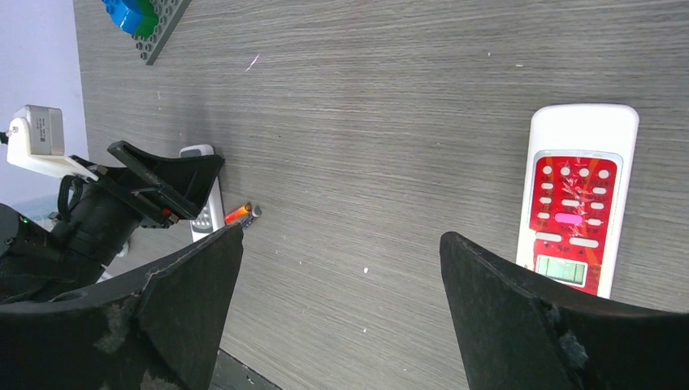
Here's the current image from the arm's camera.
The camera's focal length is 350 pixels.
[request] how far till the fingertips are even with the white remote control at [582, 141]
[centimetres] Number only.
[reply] 7.5
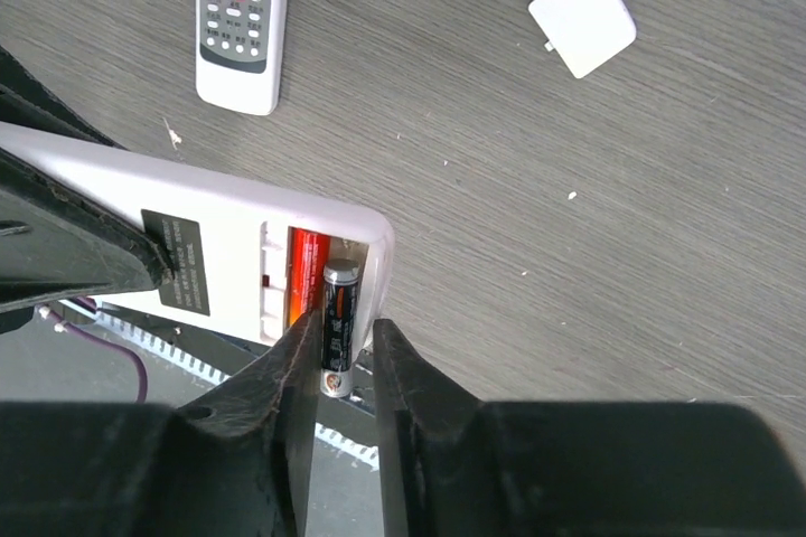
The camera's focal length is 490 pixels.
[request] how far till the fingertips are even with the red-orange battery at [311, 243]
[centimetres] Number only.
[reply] 0.6
